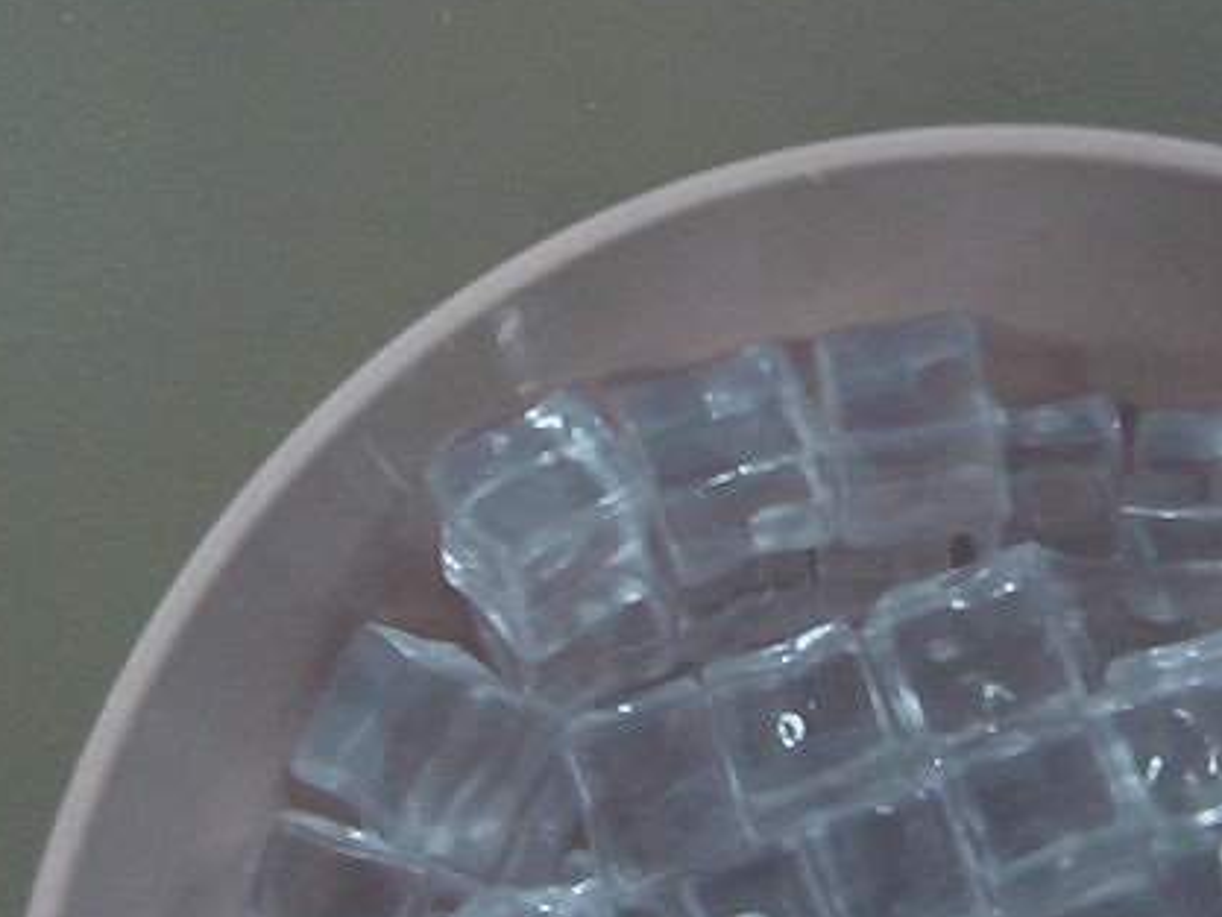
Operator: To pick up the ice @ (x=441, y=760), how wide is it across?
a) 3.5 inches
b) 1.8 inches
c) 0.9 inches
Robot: c) 0.9 inches
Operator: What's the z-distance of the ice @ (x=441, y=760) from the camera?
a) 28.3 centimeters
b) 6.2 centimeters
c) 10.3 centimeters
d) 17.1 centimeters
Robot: d) 17.1 centimeters
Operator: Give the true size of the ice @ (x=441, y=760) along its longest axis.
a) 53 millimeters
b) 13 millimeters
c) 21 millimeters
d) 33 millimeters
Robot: d) 33 millimeters
